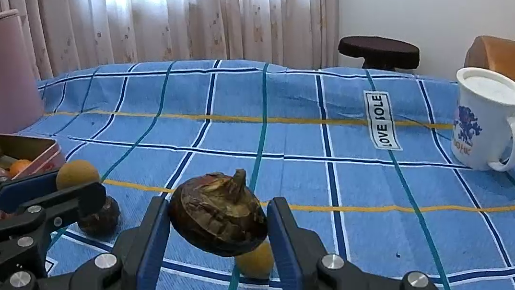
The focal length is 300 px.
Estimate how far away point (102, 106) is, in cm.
46.7
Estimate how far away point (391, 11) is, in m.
1.929
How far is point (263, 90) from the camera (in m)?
0.398
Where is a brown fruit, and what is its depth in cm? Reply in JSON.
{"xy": [214, 210], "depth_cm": 10.8}
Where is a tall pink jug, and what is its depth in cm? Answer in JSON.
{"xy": [6, 100], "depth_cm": 42.2}
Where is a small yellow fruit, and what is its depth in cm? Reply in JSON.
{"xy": [78, 171], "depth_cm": 15.5}
